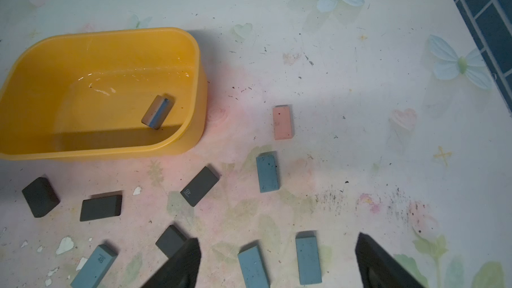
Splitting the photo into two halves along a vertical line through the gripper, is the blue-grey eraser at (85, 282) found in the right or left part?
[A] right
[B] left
B
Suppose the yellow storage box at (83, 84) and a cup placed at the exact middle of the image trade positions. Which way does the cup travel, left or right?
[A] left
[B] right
A
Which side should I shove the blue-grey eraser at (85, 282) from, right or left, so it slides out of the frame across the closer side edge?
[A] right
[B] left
A
